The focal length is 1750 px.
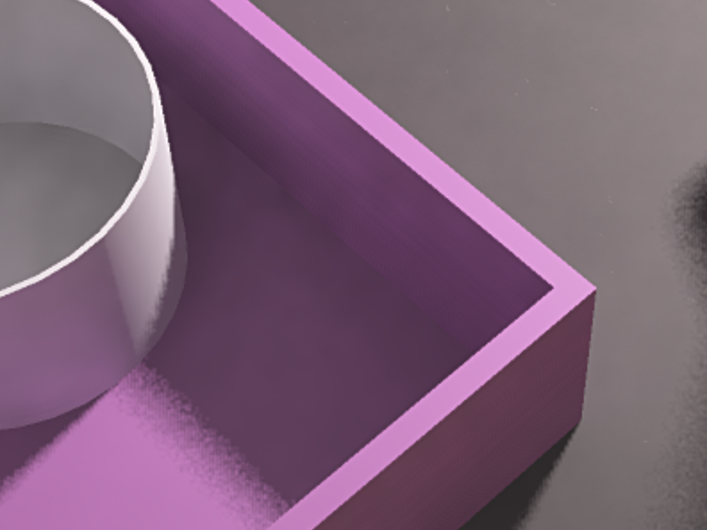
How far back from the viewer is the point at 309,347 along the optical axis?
894 mm

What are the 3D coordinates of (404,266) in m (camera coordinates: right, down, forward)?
(0.026, 0.001, 0.886)

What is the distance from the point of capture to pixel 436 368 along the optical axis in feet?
2.896

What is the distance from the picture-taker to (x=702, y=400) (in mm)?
867

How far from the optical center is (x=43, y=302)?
80.0cm

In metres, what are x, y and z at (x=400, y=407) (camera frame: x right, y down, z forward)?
(0.023, 0.071, 0.871)

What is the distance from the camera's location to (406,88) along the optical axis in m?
0.989

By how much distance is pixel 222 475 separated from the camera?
855mm

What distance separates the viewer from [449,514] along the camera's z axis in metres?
0.813

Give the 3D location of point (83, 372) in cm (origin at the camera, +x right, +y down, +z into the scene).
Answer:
(-13.1, 5.2, 86.0)

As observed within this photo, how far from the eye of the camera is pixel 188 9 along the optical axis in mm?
901

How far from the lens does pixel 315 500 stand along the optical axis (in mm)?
715

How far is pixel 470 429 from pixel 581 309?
0.236ft
